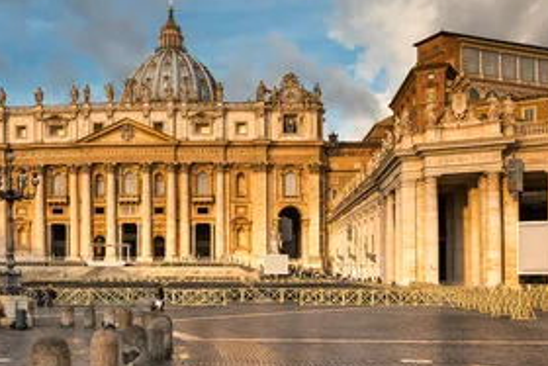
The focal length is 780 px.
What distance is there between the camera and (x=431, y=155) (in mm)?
42411

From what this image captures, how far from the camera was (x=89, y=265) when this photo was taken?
77067mm

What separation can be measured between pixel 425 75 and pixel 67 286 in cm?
3180

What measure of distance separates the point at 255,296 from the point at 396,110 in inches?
1485

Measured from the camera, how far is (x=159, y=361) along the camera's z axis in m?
14.5

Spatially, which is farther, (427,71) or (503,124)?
(427,71)

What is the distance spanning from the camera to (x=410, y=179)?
43387 millimetres

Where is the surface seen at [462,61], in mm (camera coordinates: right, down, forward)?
(14014, -9093, 61985)

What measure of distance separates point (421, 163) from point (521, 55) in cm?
2649

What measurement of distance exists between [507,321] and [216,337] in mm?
11479

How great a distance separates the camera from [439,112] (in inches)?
1823

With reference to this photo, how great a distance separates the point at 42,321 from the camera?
79.9ft

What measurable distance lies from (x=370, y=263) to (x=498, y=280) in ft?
64.3

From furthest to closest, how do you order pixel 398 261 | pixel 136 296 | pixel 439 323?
pixel 398 261
pixel 136 296
pixel 439 323

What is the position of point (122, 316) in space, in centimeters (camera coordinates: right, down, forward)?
(-445, 392, 2232)

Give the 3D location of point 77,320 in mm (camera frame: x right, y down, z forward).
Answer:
(-6520, 4561, 25014)

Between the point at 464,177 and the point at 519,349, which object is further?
the point at 464,177

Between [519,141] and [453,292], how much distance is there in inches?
400

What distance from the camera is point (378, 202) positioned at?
54.8 meters

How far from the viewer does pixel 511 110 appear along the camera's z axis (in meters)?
42.4

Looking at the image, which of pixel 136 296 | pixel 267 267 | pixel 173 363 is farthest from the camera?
pixel 267 267

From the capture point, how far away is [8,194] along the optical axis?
2617 cm
